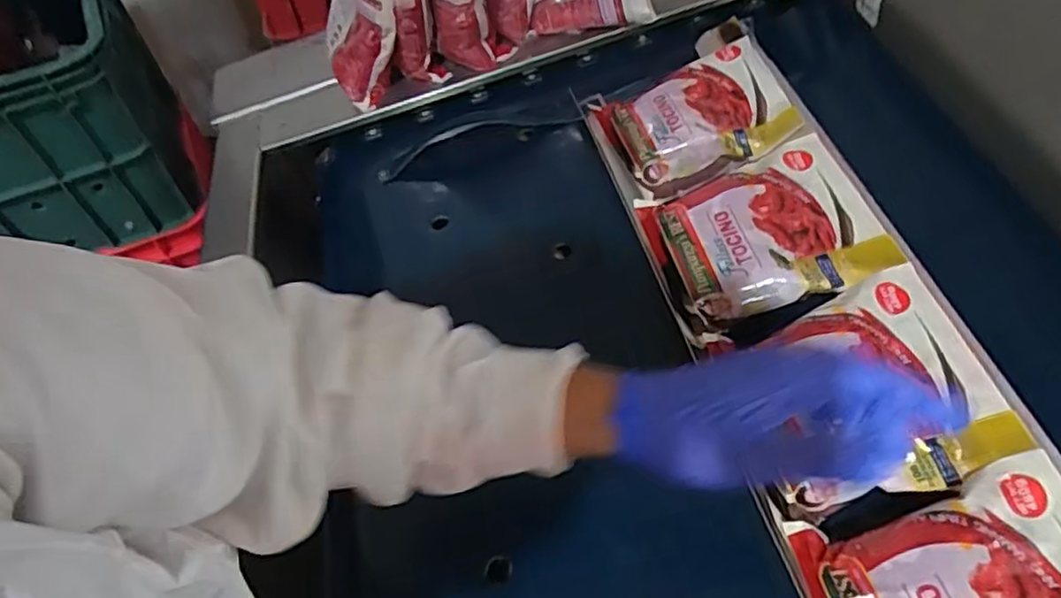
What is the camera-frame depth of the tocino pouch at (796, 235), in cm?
52.2
